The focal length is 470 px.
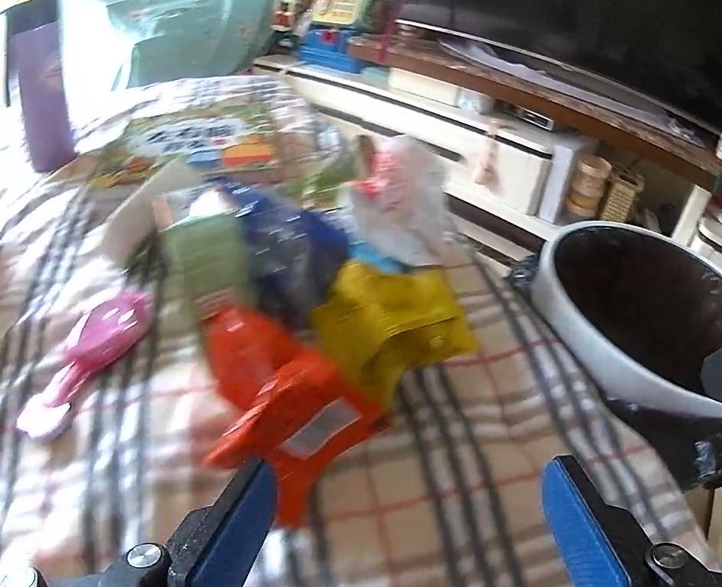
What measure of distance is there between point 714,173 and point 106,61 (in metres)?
1.906

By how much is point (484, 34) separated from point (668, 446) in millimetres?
1386

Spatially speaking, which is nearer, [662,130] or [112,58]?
[662,130]

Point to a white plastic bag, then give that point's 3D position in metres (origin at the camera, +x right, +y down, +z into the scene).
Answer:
(400, 206), at (0.023, -0.053, 0.284)

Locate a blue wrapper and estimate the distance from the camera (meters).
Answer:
(292, 252), 0.234 meters

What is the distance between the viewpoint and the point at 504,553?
17.2cm

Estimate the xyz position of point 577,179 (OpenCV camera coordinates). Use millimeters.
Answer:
(549, -308, 1104)

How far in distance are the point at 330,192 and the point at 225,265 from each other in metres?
0.153

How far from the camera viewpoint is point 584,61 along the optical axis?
1095mm

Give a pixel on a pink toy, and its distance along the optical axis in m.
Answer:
[83, 353], 0.222 m

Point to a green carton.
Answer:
[201,255]

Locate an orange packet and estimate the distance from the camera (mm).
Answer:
(282,405), 171 mm

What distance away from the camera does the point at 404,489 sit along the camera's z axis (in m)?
0.192

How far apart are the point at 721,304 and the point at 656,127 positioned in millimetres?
914

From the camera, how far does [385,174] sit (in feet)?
0.889

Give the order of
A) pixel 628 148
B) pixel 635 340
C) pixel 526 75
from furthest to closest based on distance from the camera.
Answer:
pixel 526 75
pixel 628 148
pixel 635 340

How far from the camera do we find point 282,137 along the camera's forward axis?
1.579ft

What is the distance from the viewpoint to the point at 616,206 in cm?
109.1

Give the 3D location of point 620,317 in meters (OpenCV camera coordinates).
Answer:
(0.241, 0.019, 0.392)

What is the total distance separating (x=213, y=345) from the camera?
0.668 feet

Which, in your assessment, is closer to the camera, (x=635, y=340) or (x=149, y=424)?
(x=149, y=424)

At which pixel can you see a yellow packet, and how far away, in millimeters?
[389, 321], 204 millimeters

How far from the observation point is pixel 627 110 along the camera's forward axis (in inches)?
40.00
